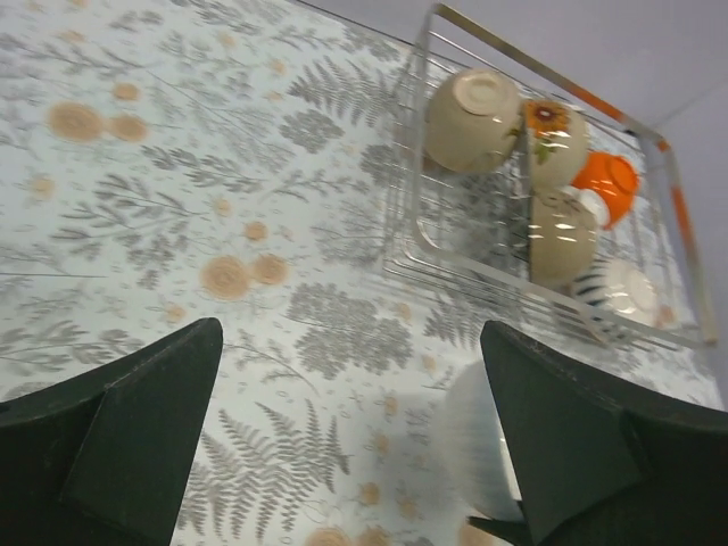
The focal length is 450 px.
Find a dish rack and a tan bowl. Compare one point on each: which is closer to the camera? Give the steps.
Dish rack: at (456, 228), depth ≈ 53.1 cm
Tan bowl: at (473, 110), depth ≈ 45.0 cm
Comparison: 45.0 < 53.1
Closer: tan bowl
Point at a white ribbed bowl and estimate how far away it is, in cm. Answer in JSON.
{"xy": [469, 443], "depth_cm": 28.4}
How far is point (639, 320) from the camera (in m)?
0.50
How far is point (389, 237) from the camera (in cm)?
48.1
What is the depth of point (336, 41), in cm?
55.1
